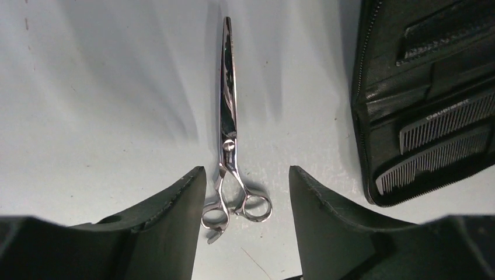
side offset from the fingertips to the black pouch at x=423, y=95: Right 4.6 in.
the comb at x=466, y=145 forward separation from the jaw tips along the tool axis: 1.5 in.
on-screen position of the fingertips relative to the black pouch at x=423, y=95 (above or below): Below.
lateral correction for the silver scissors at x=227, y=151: Left 0.5 in.
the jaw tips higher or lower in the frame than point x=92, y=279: Higher.
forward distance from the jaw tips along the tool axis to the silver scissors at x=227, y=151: 0.7 in.
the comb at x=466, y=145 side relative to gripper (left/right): Right.
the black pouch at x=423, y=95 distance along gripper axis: 1.8 in.
